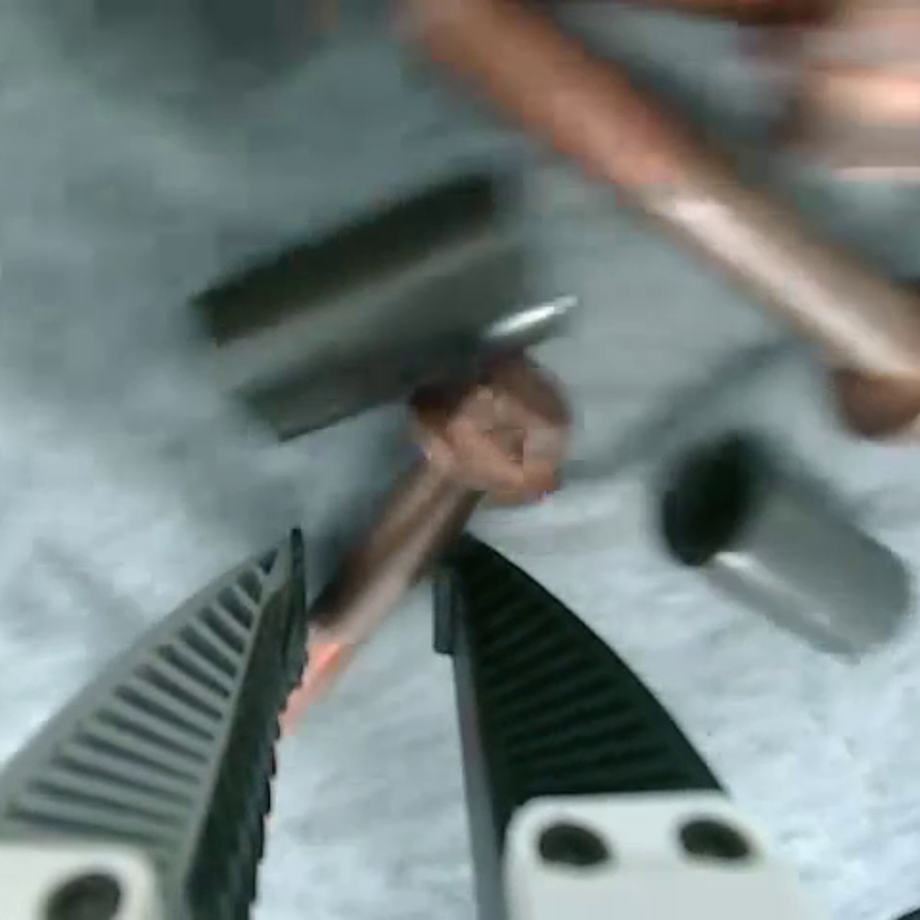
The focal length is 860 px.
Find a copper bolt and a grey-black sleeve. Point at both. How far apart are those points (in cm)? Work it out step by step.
Copper bolt: at (459, 459), depth ≈ 11.3 cm
Grey-black sleeve: at (773, 545), depth ≈ 12.1 cm
Difference across the image ≈ 4.6 cm
Depth difference = 12.1 - 11.3 = 0.8 cm
Total distance = √(difference across the image² + depth difference²) = √(4.6² + 0.8²) = 4.7 cm
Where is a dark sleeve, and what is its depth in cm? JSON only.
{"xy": [361, 317], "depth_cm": 10.0}
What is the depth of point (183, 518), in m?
0.125
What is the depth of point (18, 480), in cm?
11.9
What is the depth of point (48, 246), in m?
0.100
